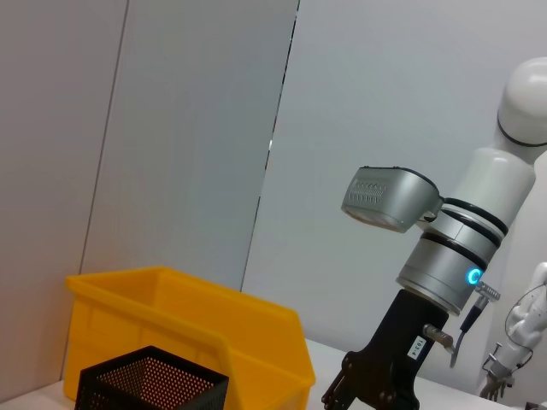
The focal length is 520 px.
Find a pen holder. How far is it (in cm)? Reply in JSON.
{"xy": [149, 380], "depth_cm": 39.2}
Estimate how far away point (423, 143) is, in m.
0.810
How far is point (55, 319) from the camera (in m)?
0.517
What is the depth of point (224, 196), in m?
0.780
